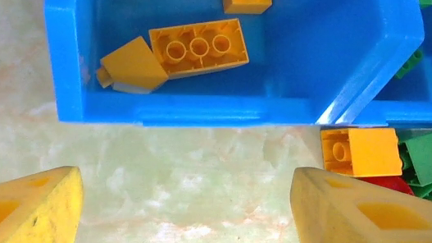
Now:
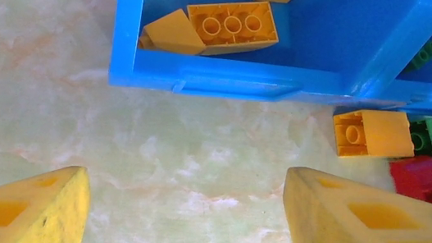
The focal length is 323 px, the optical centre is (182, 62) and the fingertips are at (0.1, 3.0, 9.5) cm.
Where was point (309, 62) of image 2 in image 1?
[282, 85]
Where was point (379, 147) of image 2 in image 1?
[365, 166]
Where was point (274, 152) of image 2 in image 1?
[248, 175]
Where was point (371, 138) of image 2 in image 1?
[357, 158]
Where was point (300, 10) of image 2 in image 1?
[275, 22]
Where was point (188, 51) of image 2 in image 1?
[149, 83]
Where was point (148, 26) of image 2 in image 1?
[105, 59]
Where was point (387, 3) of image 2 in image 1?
[359, 28]
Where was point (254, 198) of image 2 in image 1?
[228, 224]
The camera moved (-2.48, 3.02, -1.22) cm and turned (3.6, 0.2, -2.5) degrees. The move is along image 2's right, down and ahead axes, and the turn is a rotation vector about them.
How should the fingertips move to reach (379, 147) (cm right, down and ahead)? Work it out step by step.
In image 1: (365, 166)
Lens distortion: small
Without the rotation = (365, 166) rotated by (-3.6, -0.2, 2.5) degrees = (363, 197)
Shift in y = 197 - 147 = 50 px
Pixels from centre = 197 - 62 = 135 px
Depth = (focal length * move down - pixels from centre * move ahead) / shift = (323 * 3.02 - 135 * (-1.22)) / 50 = (975.46 - (-164.7)) / 50 = 1140.16 / 50 = 22.8 cm
Right of the camera = (x - centre x) * depth / focal length = (379 - 182) * 22.8 / 323 = 13.9 cm
Down from the camera = (y - centre y) * depth / focal length = (147 - 62) * 22.8 / 323 = 6.0 cm
Offset = (right, down, depth) - fingertips = (13.9, 6.0, 22.8) - (0.1, 3.0, 9.5) = (13.8, 3.0, 13.3) cm
If I closed now, would that point be between the fingertips? no
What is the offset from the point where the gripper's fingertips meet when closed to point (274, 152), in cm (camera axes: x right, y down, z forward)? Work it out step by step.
In image 1: (248, 175)
Lens distortion: small
Without the rotation = (248, 175) rotated by (-3.6, -0.2, 2.5) degrees = (243, 201)
Shift in y = 201 - 152 = 49 px
Pixels from centre = 201 - 62 = 139 px
Depth = (focal length * move down - pixels from centre * move ahead) / shift = (323 * 3.02 - 139 * (-1.22)) / 49 = (975.46 - (-169.58)) / 49 = 1145.04 / 49 = 23.4 cm
Right of the camera = (x - centre x) * depth / focal length = (274 - 182) * 23.4 / 323 = 6.7 cm
Down from the camera = (y - centre y) * depth / focal length = (152 - 62) * 23.4 / 323 = 6.5 cm
Offset = (right, down, depth) - fingertips = (6.7, 6.5, 23.4) - (0.1, 3.0, 9.5) = (6.6, 3.5, 13.9) cm
If I closed now, would that point be between the fingertips? no
